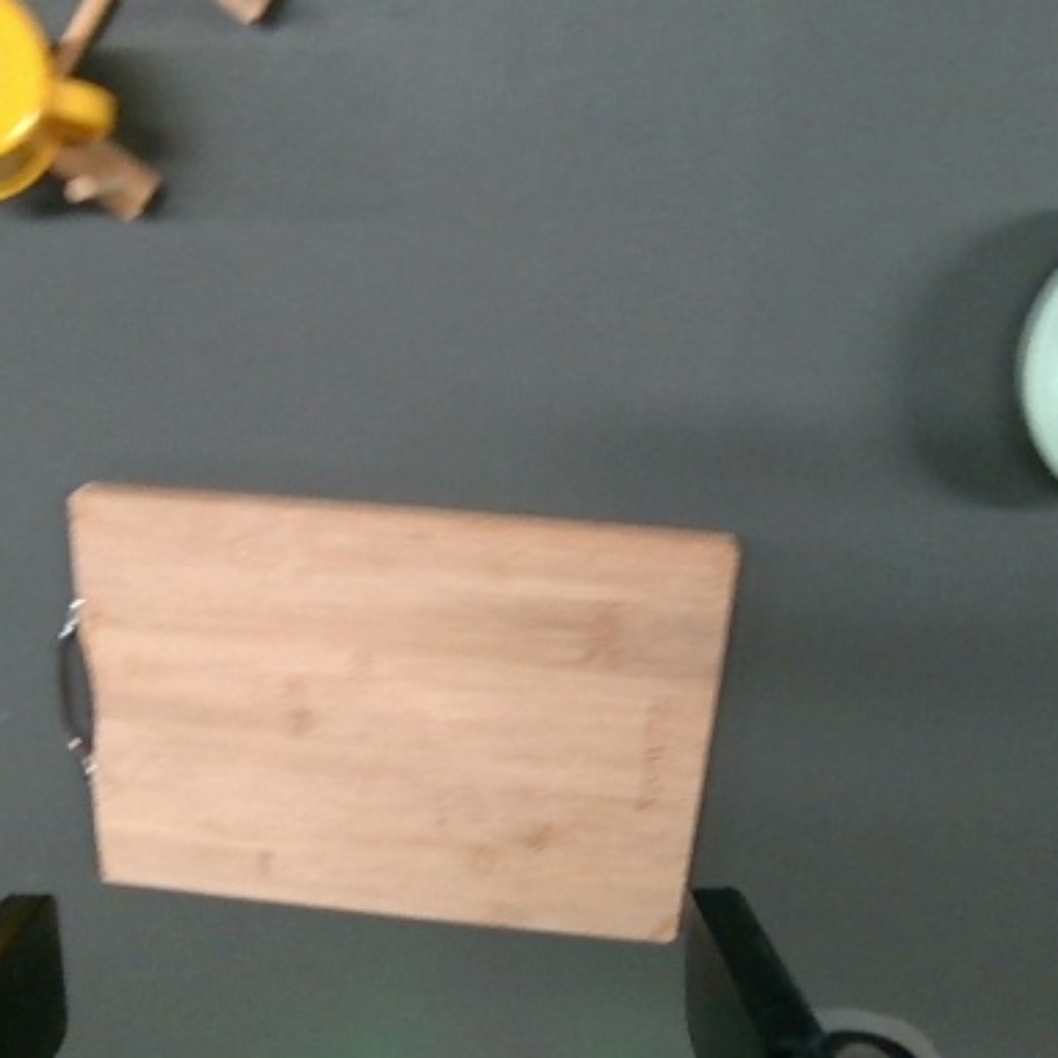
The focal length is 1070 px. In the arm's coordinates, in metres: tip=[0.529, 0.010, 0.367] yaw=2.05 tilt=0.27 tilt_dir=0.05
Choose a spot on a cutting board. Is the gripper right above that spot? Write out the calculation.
Cutting board: pixel (404, 703)
Going straight down, the gripper lands at: (508, 434)
Error right in the picture ≈ -0.053 m
Error up in the picture ≈ -0.141 m
Picture right, in the arm's axes = (cos(yaw), sin(yaw)) = (cos(2.05), sin(2.05)) = (-0.461, 0.887)
Picture up, in the arm's axes = (-sin(yaw), cos(yaw)) = (-0.887, -0.461)
Move = error right · picture right + error up · picture up = -0.053 · (-0.461, 0.887) + (-0.141) · (-0.887, -0.461) = (0.149, 0.018) m
Target = tip + move = (0.529, 0.010) + (0.149, 0.018) = (0.678, 0.028) m
Distance to move = √(0.149² + 0.018²) = 0.150 m
Lined up (within 0.02 m)? 0.150 ≥ 0.02, so no
